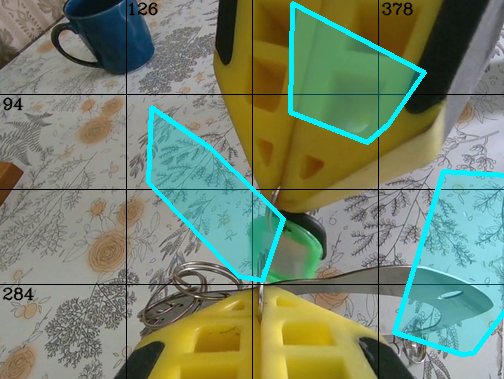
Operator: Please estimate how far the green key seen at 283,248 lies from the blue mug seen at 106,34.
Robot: 40.8 centimeters
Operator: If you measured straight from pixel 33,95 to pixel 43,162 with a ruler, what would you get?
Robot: 15.2 centimeters
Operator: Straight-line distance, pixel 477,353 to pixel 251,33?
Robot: 24.0 centimeters
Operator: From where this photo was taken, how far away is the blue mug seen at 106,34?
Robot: 38.5 centimeters
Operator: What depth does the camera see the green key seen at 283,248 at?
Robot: 9.2 centimeters
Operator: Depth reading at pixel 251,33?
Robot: 6.5 centimeters
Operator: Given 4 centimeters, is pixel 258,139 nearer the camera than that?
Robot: nope
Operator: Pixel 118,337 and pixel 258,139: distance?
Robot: 23.7 centimeters
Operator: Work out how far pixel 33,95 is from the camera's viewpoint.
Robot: 45.0 centimeters
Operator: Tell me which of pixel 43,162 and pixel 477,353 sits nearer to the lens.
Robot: pixel 477,353
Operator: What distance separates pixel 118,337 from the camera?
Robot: 24.2 centimeters
